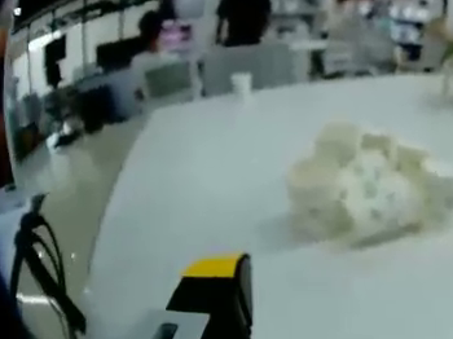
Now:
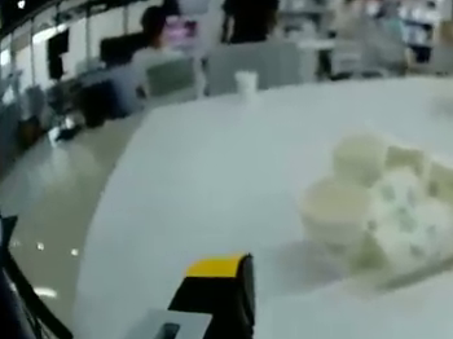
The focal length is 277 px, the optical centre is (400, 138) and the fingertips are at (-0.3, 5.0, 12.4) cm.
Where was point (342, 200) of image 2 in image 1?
[320, 174]
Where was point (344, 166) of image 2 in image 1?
[324, 149]
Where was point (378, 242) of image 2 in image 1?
[348, 209]
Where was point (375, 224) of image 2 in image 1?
[346, 194]
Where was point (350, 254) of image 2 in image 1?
[324, 218]
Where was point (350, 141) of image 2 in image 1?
[331, 129]
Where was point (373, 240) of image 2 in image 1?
[344, 207]
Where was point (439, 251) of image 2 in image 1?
[397, 216]
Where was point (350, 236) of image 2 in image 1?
[323, 201]
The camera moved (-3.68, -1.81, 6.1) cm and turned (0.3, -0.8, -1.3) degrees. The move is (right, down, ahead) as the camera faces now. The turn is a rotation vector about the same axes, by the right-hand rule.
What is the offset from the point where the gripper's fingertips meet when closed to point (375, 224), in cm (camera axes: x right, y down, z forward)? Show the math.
In image 1: (346, 194)
Lens distortion: small
Without the rotation = (346, 194) rotated by (-0.3, 0.8, 1.3) degrees = (349, 194)
Disparity in y = 194 − 224 = -30 px
Pixels from centre = 194 − 138 = 56 px
Depth = (focal length × move down − pixels from centre × move ahead) ÷ disparity = (277 × (-1.81) − 56 × 6.1) ÷ (-30) = (-501.37 − 341.6) ÷ (-30) = -842.97 ÷ (-30) = 28.1 cm
Right of the camera ≈ -2.6 cm
Down from the camera ≈ 9.0 cm
From the fingertips = (right, down, depth) − fingertips = (-2.6, 9.0, 28.1) − (-0.3, 5.0, 12.4) = (-2.3, 4.0, 15.7) cm
Between the fingers? no
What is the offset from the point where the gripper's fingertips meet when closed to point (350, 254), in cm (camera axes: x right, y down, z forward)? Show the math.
In image 1: (324, 218)
Lens distortion: too large to triangulate
Depth by eye ≈ 24.5 cm
Right of the camera ≈ -4.8 cm
Down from the camera ≈ 11.0 cm
From the fingertips = (right, down, depth) − fingertips = (-4.8, 11.0, 24.5) − (-0.3, 5.0, 12.4) = (-4.5, 6.0, 12.1) cm
Between the fingers? no
